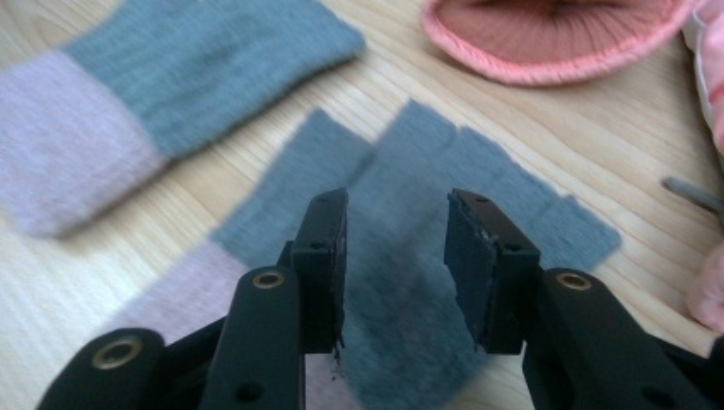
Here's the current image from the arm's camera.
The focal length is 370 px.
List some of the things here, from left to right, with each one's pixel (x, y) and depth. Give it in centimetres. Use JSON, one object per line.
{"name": "pink fabric item", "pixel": [70, 147], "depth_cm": 13.4}
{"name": "pink fabric item", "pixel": [197, 292], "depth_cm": 13.0}
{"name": "pink fabric item", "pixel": [506, 41], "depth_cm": 16.1}
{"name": "pink fabric item", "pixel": [706, 296], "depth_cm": 11.7}

